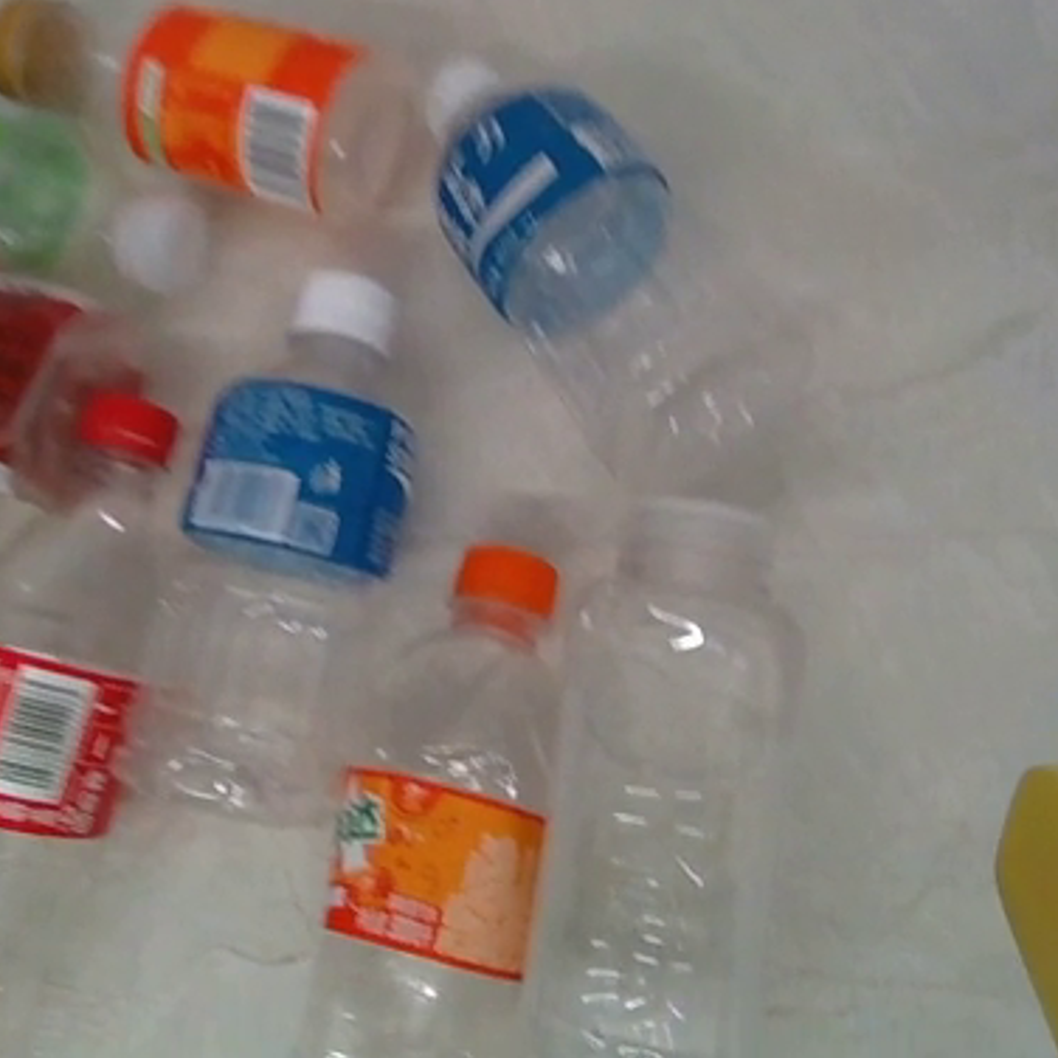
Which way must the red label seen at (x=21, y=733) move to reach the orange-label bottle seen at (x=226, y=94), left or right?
Right
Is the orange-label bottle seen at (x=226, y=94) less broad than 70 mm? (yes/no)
Yes
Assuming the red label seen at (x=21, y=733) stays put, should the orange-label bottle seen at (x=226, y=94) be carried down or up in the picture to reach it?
Down
